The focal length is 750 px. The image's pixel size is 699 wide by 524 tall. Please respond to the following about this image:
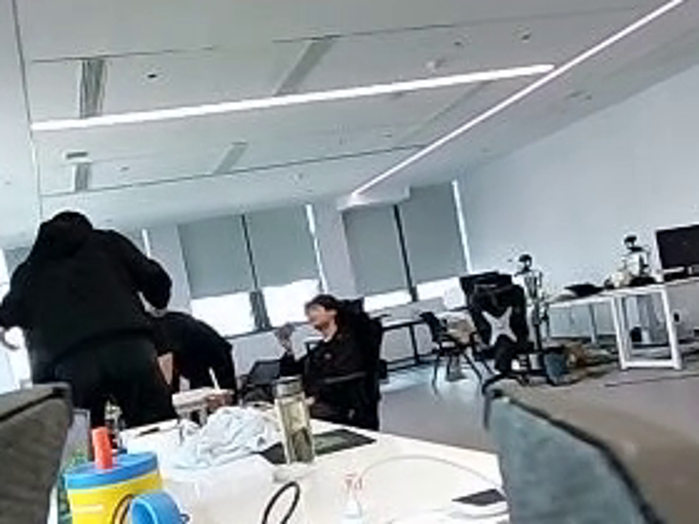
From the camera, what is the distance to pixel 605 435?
7.3cm

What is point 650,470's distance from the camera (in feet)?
0.226

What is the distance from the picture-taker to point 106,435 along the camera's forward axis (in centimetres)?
62.0

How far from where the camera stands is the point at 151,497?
1.924 ft

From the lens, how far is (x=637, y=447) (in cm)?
7.1

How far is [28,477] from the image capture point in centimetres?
8.2

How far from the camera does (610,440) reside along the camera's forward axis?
7.3cm

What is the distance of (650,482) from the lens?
0.067m
